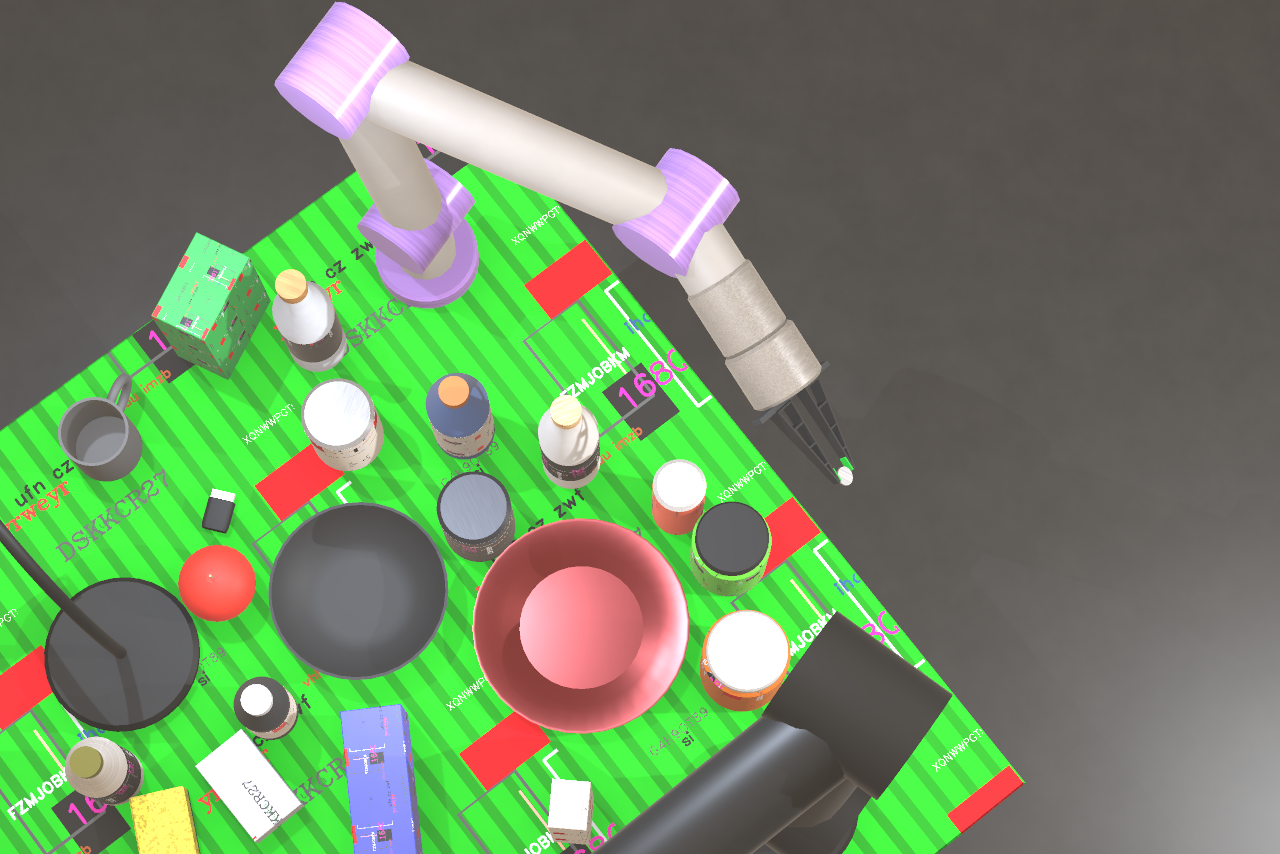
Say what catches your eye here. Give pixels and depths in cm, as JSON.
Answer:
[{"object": "bottle", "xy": [308, 322], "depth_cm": 266.7}, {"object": "box", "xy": [211, 306], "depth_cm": 266.7}]

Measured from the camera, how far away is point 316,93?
7.611ft

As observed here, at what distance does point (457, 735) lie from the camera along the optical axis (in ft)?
8.99

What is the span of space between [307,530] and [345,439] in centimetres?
11.8

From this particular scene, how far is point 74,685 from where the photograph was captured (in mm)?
2731

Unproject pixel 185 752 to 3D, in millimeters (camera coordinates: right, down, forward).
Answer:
(-460, 330, 2735)

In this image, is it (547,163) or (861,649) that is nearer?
(861,649)

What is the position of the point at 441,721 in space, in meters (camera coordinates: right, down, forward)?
(-0.202, 0.299, 2.742)

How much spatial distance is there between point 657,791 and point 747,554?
26.9 centimetres

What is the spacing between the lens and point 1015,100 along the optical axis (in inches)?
139.37

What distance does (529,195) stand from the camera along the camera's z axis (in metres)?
2.87

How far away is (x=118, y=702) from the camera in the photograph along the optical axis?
272.8 centimetres

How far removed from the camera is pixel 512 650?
2.75 metres

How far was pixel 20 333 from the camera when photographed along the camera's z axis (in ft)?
11.38

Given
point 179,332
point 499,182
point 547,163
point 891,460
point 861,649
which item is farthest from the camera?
point 891,460

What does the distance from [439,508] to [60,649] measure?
419 mm

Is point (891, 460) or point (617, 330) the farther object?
point (891, 460)

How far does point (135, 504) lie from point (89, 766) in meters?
0.32
